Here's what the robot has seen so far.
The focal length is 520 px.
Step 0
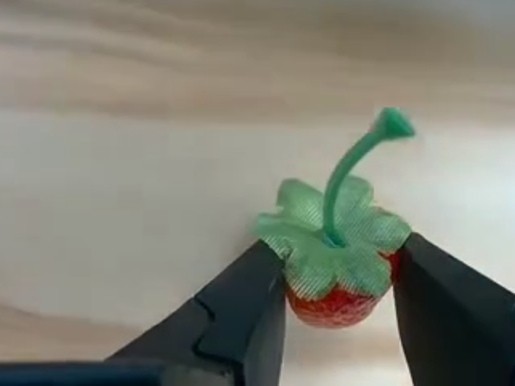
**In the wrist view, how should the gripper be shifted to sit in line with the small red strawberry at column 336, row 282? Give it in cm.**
Left by 0.3 centimeters / down by 0.0 centimeters.

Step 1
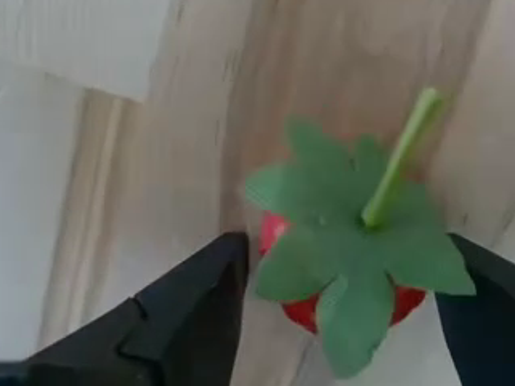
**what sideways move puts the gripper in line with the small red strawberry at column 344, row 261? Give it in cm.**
Left by 0.3 centimeters.

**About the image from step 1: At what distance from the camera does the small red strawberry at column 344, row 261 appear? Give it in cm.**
8.7 centimeters.

